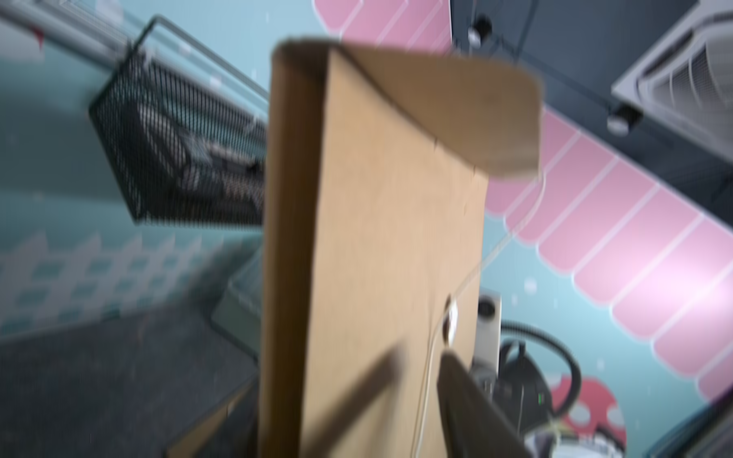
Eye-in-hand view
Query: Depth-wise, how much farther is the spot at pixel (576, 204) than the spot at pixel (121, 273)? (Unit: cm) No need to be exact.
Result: roughly 23 centimetres
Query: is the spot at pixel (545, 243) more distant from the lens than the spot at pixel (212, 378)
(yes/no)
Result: yes
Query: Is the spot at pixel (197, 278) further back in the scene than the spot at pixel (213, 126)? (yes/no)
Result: yes
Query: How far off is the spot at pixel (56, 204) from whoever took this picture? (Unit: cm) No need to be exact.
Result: roughly 34 centimetres
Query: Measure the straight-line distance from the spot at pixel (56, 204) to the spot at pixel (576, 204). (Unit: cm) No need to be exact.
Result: roughly 102 centimetres
